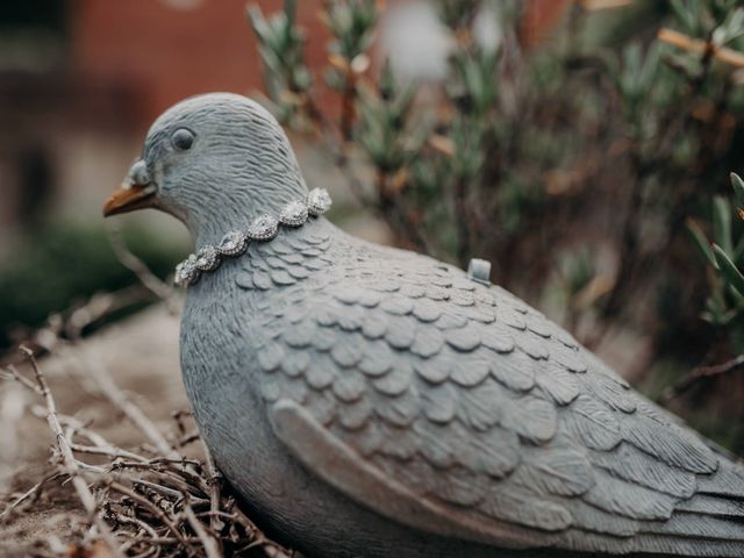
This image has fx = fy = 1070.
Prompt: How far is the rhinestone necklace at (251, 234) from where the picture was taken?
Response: 35.1 centimeters

